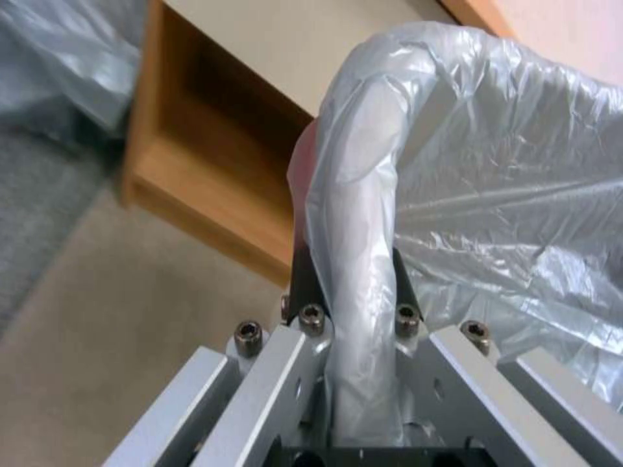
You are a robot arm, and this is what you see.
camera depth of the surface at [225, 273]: 531 mm
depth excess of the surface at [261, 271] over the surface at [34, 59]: 166 mm
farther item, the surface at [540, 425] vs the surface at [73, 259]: the surface at [73, 259]
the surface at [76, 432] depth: 348 mm
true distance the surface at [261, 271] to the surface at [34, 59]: 370 mm
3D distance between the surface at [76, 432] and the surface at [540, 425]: 442 mm
